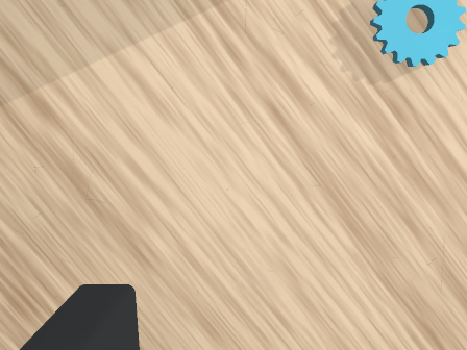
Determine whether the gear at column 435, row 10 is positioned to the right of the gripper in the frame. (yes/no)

Yes.

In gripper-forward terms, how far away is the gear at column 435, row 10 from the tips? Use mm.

About 163 mm.

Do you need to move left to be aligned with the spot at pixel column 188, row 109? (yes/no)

Yes.

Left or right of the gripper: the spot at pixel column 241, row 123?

Left.

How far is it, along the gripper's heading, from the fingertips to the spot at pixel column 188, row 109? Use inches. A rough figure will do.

About 7 in.

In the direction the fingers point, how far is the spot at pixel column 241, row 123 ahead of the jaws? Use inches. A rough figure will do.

About 7 in.

